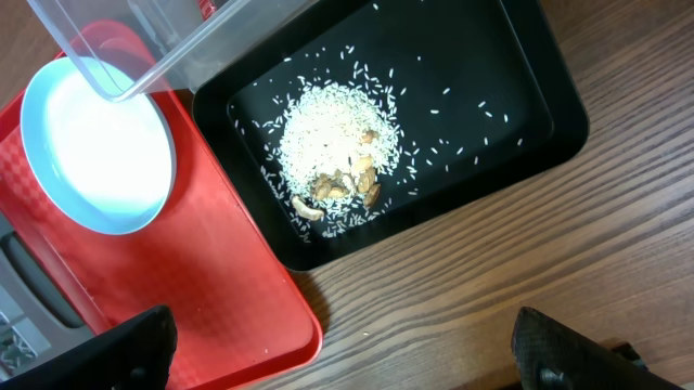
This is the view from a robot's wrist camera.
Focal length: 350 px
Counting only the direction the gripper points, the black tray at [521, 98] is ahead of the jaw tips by 21 centimetres.
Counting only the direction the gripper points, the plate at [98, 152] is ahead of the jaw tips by 29 centimetres.
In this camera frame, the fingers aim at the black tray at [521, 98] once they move up.
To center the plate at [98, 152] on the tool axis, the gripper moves 27 centimetres left and 4 centimetres down.
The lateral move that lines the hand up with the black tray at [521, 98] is 14 centimetres right.
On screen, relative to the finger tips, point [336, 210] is higher.
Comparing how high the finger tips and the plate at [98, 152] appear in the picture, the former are lower.
